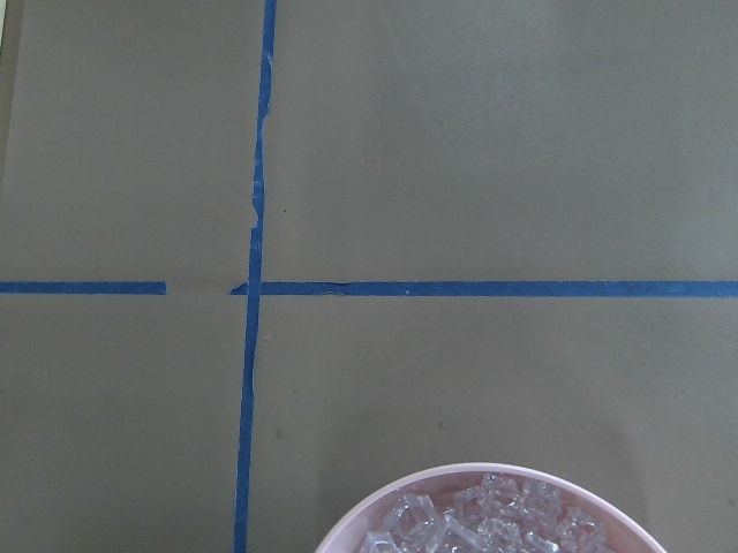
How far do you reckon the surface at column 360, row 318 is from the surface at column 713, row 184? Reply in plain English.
Close to 24.3 cm.
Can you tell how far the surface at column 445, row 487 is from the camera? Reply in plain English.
Estimated at 30.6 cm.
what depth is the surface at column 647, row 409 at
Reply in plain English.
32.9 cm, roughly.
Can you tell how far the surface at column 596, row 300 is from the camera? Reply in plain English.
I'd say 34.3 cm.
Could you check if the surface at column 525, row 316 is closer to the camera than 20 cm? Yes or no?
No
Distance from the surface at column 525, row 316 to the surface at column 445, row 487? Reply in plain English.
I get 12.0 cm.
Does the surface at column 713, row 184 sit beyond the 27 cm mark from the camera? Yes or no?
Yes
